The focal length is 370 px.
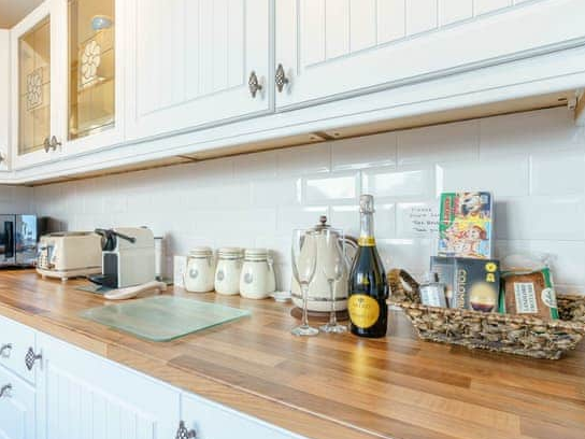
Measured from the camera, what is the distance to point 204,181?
1.46 m

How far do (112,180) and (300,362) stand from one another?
1541 mm

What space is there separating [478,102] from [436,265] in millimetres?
357

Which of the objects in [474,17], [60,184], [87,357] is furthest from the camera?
[60,184]

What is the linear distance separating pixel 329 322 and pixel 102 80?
47.0 inches

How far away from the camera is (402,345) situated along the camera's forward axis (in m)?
0.74

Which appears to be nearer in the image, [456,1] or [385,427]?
[385,427]

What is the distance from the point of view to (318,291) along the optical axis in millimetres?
990

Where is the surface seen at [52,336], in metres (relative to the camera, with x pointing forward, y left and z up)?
(0.93, 0.61, -0.30)

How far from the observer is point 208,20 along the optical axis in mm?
1020

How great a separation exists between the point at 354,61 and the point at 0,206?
2.44 meters

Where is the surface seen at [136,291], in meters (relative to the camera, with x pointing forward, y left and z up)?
(1.24, 0.52, -0.24)

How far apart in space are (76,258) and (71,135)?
0.52 meters

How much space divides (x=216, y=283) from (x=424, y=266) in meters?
0.70

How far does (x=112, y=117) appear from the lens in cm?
131

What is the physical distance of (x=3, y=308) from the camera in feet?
3.63

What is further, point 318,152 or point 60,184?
point 60,184

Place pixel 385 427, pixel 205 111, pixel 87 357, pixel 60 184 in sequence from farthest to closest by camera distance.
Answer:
pixel 60 184 → pixel 205 111 → pixel 87 357 → pixel 385 427

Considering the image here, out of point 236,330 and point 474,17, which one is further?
point 236,330

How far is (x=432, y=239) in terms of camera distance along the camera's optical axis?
0.97m

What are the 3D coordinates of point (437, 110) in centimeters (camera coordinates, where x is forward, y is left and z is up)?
(71, -28, 21)

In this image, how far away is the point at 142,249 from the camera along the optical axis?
55.9 inches

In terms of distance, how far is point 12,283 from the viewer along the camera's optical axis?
151 cm
